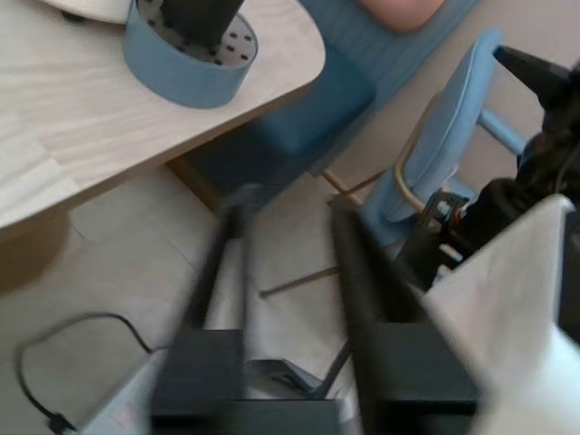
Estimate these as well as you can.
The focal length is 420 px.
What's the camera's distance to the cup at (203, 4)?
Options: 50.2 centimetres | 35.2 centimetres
35.2 centimetres
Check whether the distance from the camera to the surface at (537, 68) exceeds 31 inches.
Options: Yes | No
No
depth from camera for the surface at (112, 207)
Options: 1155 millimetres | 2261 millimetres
1155 millimetres
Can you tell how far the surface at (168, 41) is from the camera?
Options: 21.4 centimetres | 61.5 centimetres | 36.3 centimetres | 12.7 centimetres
36.3 centimetres
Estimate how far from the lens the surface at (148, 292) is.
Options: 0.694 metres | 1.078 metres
1.078 metres
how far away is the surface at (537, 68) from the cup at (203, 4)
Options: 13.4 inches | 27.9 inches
13.4 inches
